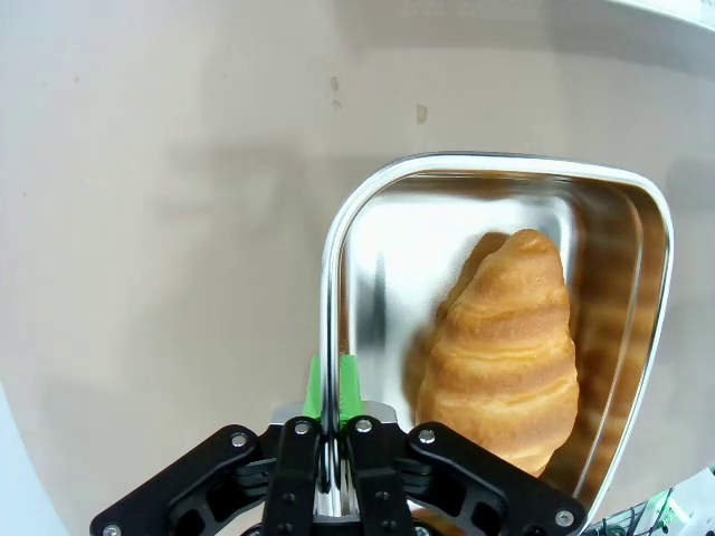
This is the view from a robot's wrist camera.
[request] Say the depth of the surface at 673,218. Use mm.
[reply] 275mm.
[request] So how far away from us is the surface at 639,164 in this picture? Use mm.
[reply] 263mm.
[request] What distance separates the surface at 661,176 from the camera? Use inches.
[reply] 10.5in.
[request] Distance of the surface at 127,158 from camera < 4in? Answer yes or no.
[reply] No.
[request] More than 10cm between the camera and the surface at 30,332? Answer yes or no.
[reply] Yes.
